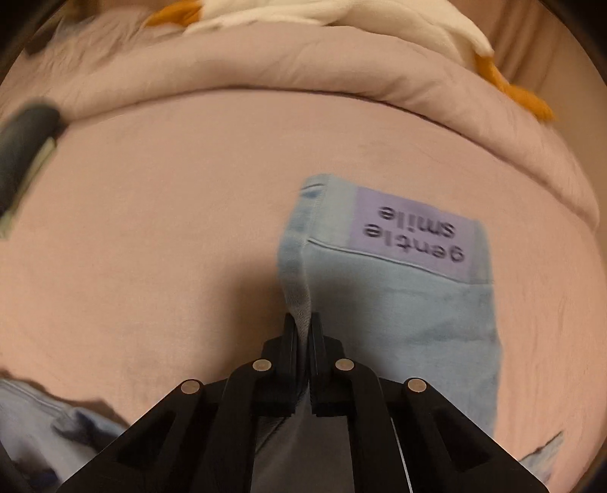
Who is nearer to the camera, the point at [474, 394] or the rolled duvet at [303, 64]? The point at [474, 394]
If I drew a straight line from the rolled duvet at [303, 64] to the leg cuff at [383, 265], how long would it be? 25.5 cm
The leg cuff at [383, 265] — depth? 15.3 cm
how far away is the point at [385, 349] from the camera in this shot 13.3 cm
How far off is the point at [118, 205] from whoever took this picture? 16.8 cm
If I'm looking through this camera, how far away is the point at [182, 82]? 22.2 cm
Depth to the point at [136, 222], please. 16.3 cm
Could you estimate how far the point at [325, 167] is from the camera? 19.6 cm
